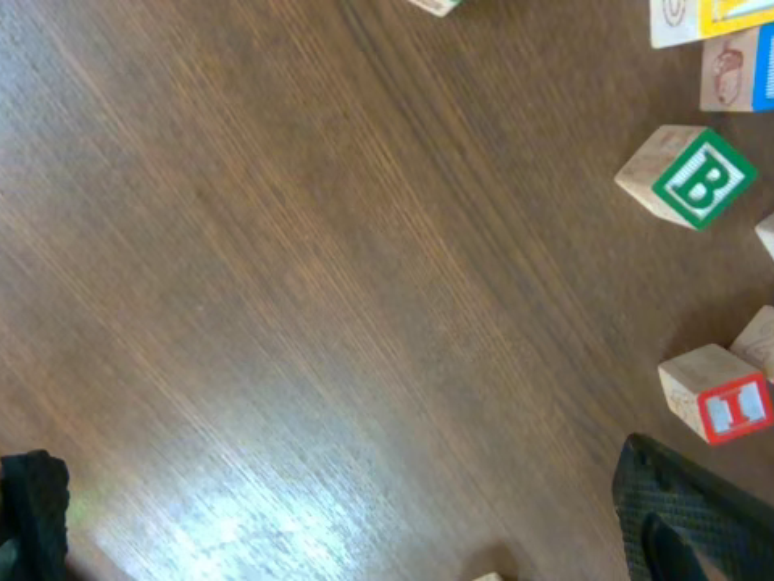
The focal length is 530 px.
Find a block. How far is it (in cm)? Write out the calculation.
Position in the image: (687, 175)
Edge pixels: (648, 141), (722, 208)
Size in the image = sqrt((722 - 648)^2 + (208 - 141)^2) = 100 px
Physical size ≈ 4.1 cm
Depth = focal length * physical size / size in the image = 530 * 4.1 / 100 = 21.7 cm
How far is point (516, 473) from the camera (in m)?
0.292
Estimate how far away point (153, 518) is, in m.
0.311
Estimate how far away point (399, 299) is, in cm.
26.1
